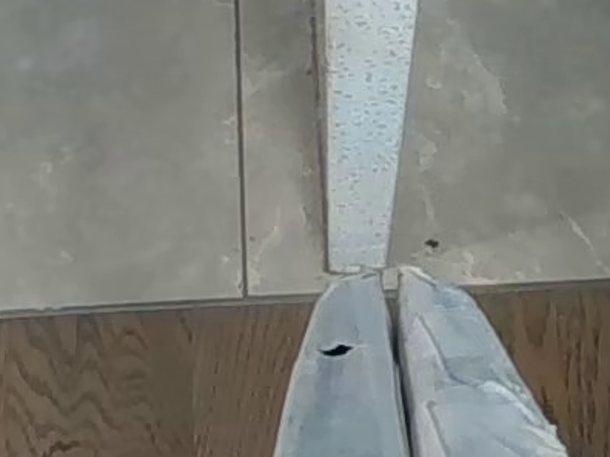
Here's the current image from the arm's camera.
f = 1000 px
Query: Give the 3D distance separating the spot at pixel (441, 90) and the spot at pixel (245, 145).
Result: 15.7 cm
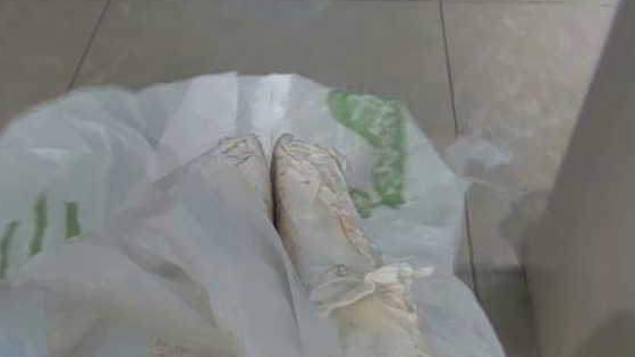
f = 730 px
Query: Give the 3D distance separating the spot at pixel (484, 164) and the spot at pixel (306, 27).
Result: 42.1 cm
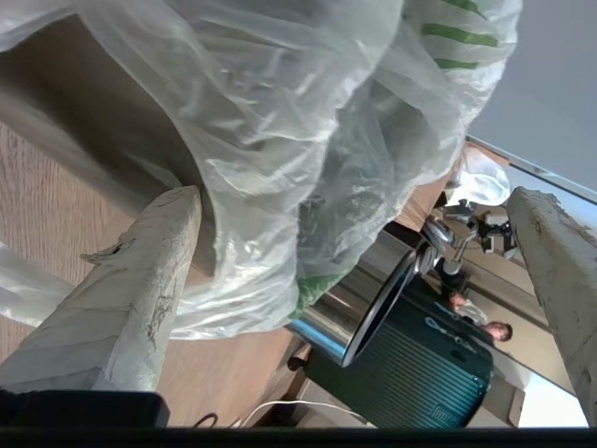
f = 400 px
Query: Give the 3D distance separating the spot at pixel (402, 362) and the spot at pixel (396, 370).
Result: 3.8 cm
